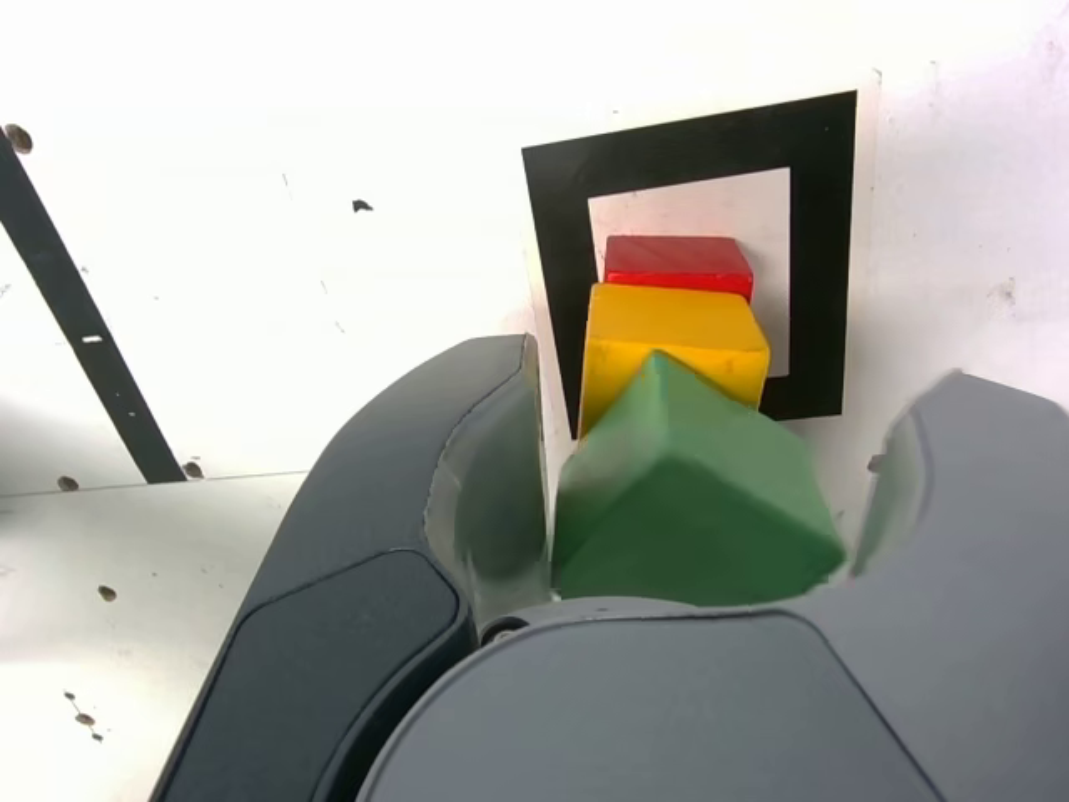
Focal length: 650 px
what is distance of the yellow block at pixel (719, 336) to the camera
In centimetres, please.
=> 15.0 centimeters
